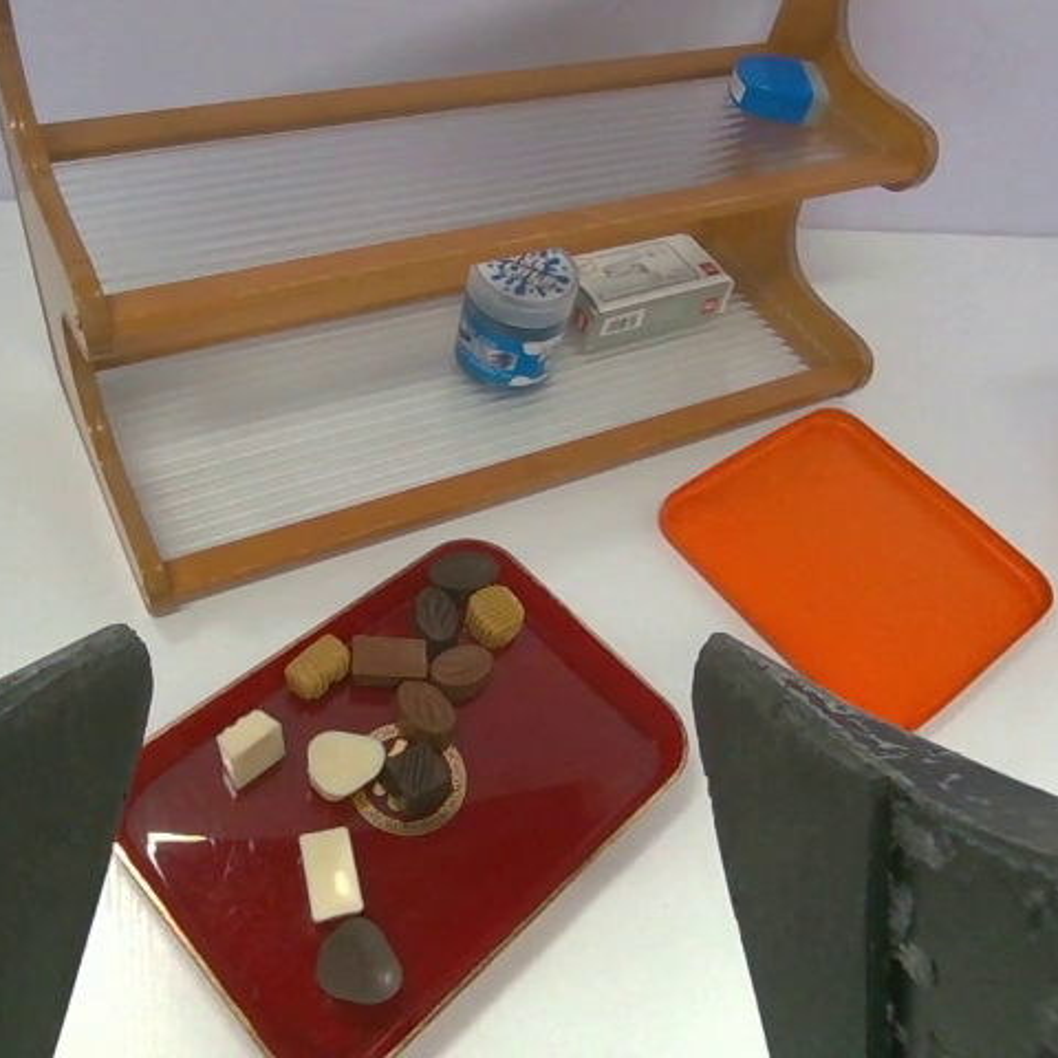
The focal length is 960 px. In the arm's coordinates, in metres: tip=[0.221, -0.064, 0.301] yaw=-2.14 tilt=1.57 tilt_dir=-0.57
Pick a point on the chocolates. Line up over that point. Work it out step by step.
Chocolates: pixel (430, 710)
Going straight down, the gripper lands at: (317, 1034)
Gap right in the picture ~ 0.040 m
Gap up in the picture ~ 0.136 m
Picture right, in the arm's axes = (cos(yaw), sin(yaw)) = (cos(-2.14), sin(-2.14)) = (-0.539, -0.842)
Picture up, in the arm's axes = (-sin(yaw), cos(yaw)) = (0.842, -0.539)
Move = gap right * picture right + gap up * picture up = 0.040 * (-0.539, -0.842) + 0.136 * (0.842, -0.539) = (0.093, -0.107) m
Target = tip + move = (0.221, -0.064) + (0.093, -0.107) = (0.314, -0.171) m
Length of the move = sqrt(0.093**2 + (-0.107)**2) = 0.142 m
Lined up before moving (within 0.02 m)? 0.142 >= 0.02, so no
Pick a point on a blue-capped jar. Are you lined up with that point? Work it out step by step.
Blue-capped jar: pixel (514, 320)
Going straight down, the gripper lands at: (317, 1034)
Gap right in the picture ~ 0.074 m
Gap up in the picture ~ 0.359 m
Picture right, in the arm's axes = (cos(yaw), sin(yaw)) = (cos(-2.14), sin(-2.14)) = (-0.539, -0.842)
Picture up, in the arm's axes = (-sin(yaw), cos(yaw)) = (0.842, -0.539)
Move = gap right * picture right + gap up * picture up = 0.074 * (-0.539, -0.842) + 0.359 * (0.842, -0.539) = (0.262, -0.256) m
Target = tip + move = (0.221, -0.064) + (0.262, -0.256) = (0.483, -0.320) m
Length of the move = sqrt(0.262**2 + (-0.256)**2) = 0.366 m
Lined up (within 0.02 m)? 0.366 >= 0.02, so no
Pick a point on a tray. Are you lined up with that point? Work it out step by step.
Tray: pixel (583, 759)
Going straight down, the gripper lands at: (317, 1034)
Gap right in the picture ~ 0.116 m
Gap up in the picture ~ 0.124 m
Picture right, in the arm's axes = (cos(yaw), sin(yaw)) = (cos(-2.14), sin(-2.14)) = (-0.539, -0.842)
Picture up, in the arm's axes = (-sin(yaw), cos(yaw)) = (0.842, -0.539)
Move = gap right * picture right + gap up * picture up = 0.116 * (-0.539, -0.842) + 0.124 * (0.842, -0.539) = (0.042, -0.165) m
Target = tip + move = (0.221, -0.064) + (0.042, -0.165) = (0.263, -0.229) m
Length of the move = sqrt(0.042**2 + (-0.165)**2) = 0.170 m
Lined up (within 0.02 m)? 0.170 >= 0.02, so no
